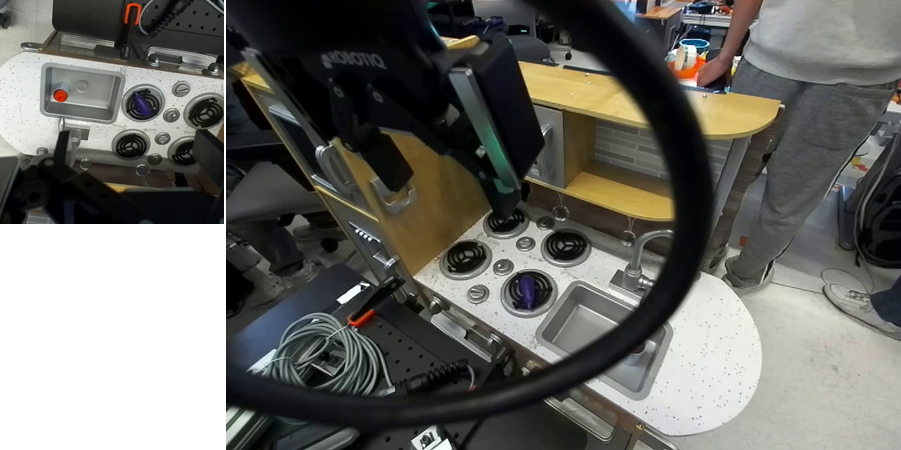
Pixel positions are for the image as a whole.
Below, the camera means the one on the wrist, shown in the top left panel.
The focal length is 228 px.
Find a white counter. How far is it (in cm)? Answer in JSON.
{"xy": [14, 99], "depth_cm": 73.3}
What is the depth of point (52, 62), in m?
0.662
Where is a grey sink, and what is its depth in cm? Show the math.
Position in the image: (83, 118)
Edge pixels: (40, 88), (121, 98)
Apparent size = sqrt((121 - 40)^2 + (98 - 88)^2) = 82 px
True size ≈ 25.3 cm
Depth = focal length * true size / apparent size = 228 * 25.3 / 82 = 70.3 cm
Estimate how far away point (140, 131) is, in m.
0.786
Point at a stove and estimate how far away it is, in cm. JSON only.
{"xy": [155, 127], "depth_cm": 77.5}
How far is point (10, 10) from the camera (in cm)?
107.4
